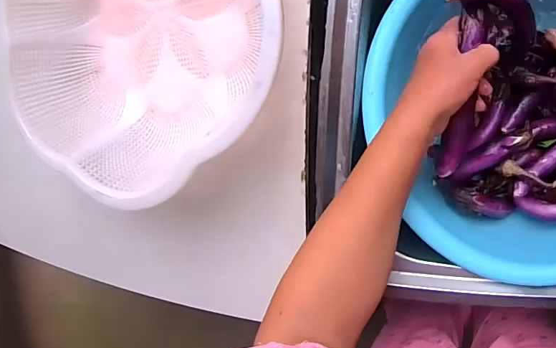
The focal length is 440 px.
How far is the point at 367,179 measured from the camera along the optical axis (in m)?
0.319

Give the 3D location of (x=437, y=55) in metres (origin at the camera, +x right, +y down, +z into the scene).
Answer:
(0.132, -0.100, 0.343)

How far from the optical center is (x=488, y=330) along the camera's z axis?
53.9 cm

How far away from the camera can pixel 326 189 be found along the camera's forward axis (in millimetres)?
412

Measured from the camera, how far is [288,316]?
0.301 meters

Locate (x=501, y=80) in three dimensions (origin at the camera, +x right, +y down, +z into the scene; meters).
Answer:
(0.238, -0.101, 0.424)

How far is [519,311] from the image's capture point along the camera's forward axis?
0.528 meters

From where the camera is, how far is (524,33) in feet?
1.146

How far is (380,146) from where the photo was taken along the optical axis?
331 millimetres

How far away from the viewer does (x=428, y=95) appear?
330 millimetres

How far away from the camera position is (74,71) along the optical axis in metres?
0.435
